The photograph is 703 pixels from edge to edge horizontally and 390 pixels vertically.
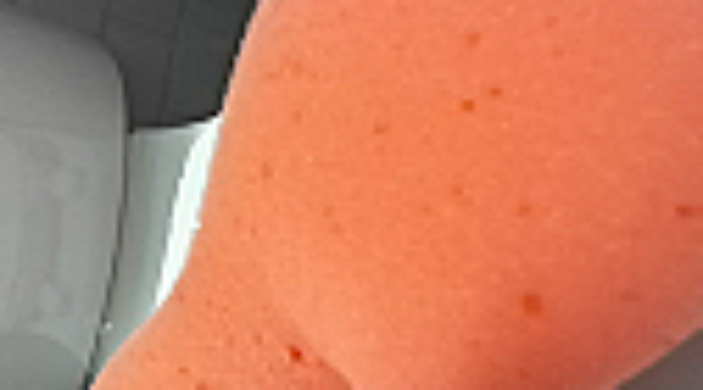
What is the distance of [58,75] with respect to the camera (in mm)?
336

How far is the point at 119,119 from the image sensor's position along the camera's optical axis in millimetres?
365

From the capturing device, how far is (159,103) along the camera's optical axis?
0.52 metres

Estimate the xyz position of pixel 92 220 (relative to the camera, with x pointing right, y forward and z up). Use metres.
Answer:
(-0.195, 0.351, -0.019)

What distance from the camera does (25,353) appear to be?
0.34m

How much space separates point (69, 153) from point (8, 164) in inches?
1.56

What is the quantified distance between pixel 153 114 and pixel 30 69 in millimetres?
196

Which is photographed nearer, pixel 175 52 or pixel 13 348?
pixel 13 348

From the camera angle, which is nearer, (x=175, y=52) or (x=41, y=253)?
(x=41, y=253)

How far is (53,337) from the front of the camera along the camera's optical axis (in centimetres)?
35.1

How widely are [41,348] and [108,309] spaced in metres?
0.05

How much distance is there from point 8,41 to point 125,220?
0.15 m

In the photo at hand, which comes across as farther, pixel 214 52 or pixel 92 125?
pixel 214 52

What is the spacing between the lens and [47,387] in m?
0.36

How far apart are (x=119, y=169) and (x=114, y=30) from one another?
0.627ft

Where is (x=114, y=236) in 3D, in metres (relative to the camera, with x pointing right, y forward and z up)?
(-0.185, 0.367, -0.033)

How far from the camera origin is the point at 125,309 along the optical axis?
0.38 m

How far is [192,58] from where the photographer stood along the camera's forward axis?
53.4 cm

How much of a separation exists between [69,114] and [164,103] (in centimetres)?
19.4

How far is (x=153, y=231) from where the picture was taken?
1.210 ft

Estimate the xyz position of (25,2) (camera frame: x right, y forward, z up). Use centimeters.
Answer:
(-29.0, 41.6, 17.1)
